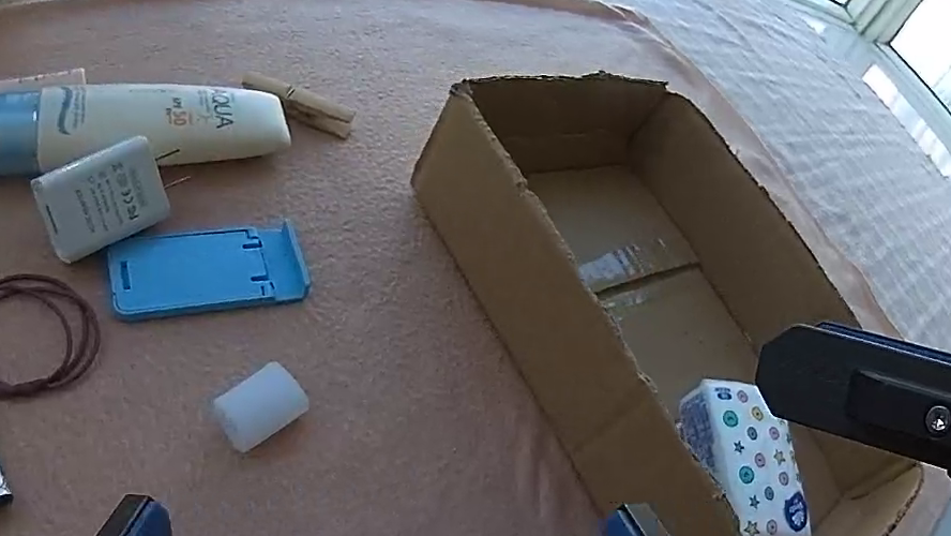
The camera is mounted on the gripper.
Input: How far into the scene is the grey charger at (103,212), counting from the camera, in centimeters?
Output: I'd estimate 23.3 centimeters.
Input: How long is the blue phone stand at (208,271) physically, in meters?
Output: It comes to about 0.080 meters.
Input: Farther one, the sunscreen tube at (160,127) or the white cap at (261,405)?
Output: The sunscreen tube is further.
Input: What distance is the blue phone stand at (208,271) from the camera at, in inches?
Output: The depth is 10.0 inches.
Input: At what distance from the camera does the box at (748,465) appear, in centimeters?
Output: About 24.1 centimeters.
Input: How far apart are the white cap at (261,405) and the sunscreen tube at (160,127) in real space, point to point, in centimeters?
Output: Straight line: 13.1 centimeters.
